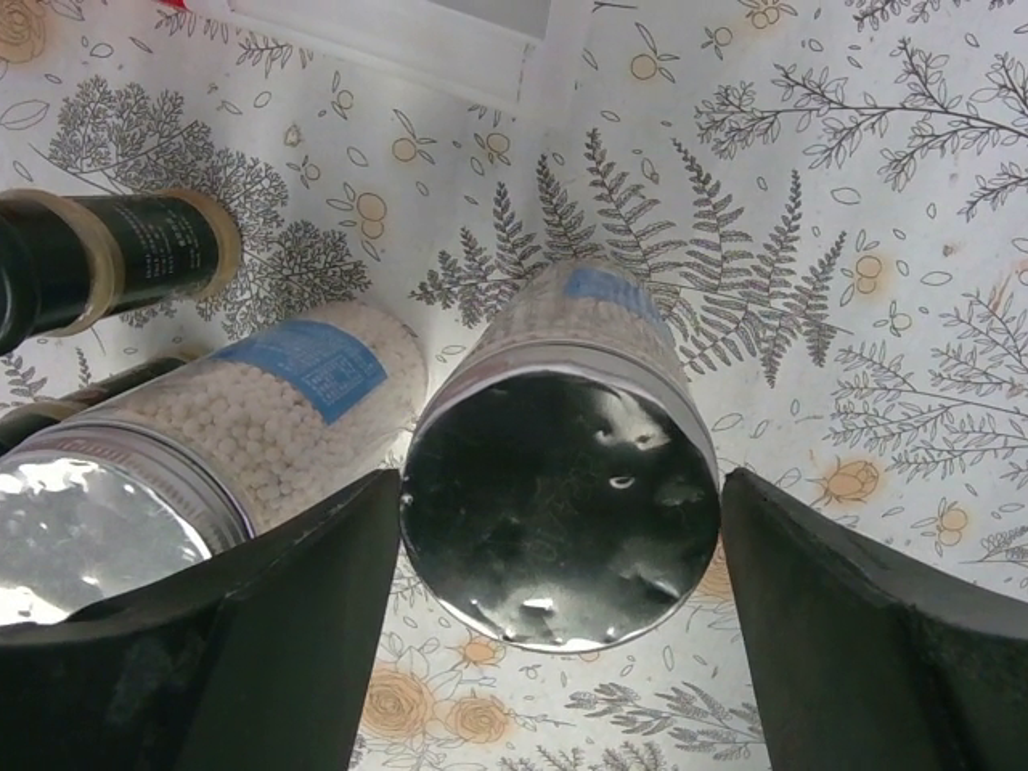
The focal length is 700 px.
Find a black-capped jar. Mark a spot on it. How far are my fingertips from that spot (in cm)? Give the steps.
Where the fingertips would meet: at (558, 479), depth ≈ 14.9 cm
Black-capped jar: at (4, 269), depth ≈ 16.1 cm
Forward = object depth - fingertip depth = 16.1 - 14.9 = 1.2 cm
Right of the fingertips ≈ -13.0 cm
Down from the fingertips ≈ -4.8 cm
Distance = sqrt(forward^2 + right^2 + down^2) = sqrt(1.2^2 + (-13.0)^2 + (-4.8)^2) = 13.9 cm
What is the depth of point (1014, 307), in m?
0.25
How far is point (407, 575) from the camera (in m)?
0.30
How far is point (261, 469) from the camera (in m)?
0.15
